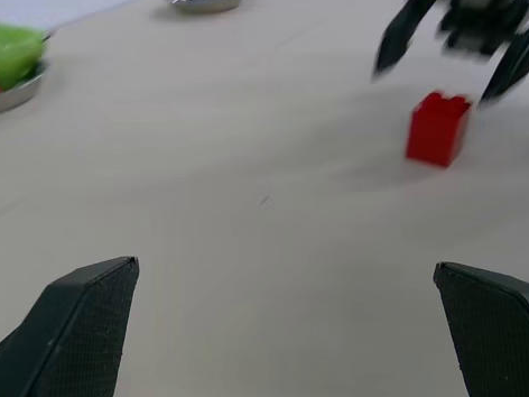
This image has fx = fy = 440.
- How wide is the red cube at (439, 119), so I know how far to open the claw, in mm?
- 36 mm.
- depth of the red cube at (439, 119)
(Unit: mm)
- 305 mm.
